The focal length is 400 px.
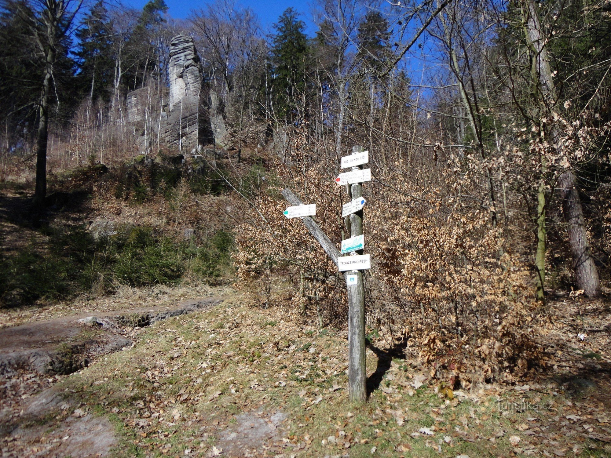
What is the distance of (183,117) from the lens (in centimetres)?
3048

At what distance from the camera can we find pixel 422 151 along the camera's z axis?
33.9 ft

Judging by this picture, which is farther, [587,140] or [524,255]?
[524,255]

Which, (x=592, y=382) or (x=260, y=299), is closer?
(x=592, y=382)

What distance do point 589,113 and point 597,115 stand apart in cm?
146

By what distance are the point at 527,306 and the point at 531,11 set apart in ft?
15.7

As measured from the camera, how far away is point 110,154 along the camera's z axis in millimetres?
26281

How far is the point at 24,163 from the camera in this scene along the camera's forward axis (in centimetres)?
2286

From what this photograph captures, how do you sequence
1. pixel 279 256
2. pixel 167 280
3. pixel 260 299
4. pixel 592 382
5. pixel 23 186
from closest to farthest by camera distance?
pixel 592 382
pixel 279 256
pixel 260 299
pixel 167 280
pixel 23 186

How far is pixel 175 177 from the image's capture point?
22.3m

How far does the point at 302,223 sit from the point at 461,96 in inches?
145

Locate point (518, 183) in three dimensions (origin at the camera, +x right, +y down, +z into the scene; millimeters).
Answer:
(3665, -790, 6902)

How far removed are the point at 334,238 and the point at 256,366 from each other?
2.81 metres

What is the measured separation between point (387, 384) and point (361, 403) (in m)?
0.63

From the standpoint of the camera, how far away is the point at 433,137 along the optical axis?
11.5 meters

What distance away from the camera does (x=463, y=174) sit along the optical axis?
24.6 ft

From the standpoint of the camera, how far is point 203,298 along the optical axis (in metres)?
13.0

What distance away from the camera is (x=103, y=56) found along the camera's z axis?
111ft

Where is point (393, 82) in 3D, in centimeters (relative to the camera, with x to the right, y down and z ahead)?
(195, -323, 888)

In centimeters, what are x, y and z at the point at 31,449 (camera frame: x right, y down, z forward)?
(-326, 263, 479)

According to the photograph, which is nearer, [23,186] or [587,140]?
[587,140]

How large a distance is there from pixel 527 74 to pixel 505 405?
666cm

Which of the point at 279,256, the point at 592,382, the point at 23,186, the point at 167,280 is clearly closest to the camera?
the point at 592,382
